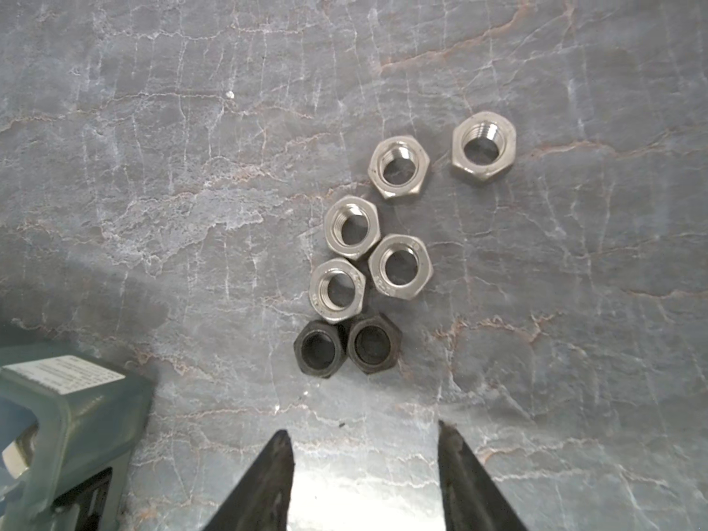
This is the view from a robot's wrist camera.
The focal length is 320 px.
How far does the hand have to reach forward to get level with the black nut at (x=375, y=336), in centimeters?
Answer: Only counting the approach direction, the black nut at (x=375, y=336) is forward of the fingertip plane by 4.2 cm.
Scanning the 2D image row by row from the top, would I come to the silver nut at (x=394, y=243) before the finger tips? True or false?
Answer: True.
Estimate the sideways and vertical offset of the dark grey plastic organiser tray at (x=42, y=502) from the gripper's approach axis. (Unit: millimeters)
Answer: The alignment correction needed for the dark grey plastic organiser tray at (x=42, y=502) in the end effector's frame is 115 mm left and 34 mm down.
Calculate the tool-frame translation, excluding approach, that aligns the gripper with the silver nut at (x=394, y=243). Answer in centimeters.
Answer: To center the silver nut at (x=394, y=243) on the tool axis, the gripper moves 1.4 cm right and 3.9 cm up.
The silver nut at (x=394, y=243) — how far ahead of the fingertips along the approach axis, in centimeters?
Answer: The approach depth from the fingertips to the silver nut at (x=394, y=243) is about 5.4 cm.
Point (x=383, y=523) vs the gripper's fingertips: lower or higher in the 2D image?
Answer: Point (x=383, y=523) is lower in the 2D image.
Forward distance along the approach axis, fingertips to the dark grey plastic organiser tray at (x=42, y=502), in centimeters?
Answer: Moving straight along its axis, the tool tip reaches the level of the dark grey plastic organiser tray at (x=42, y=502) after 0.6 cm.
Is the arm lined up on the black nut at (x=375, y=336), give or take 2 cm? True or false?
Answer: true
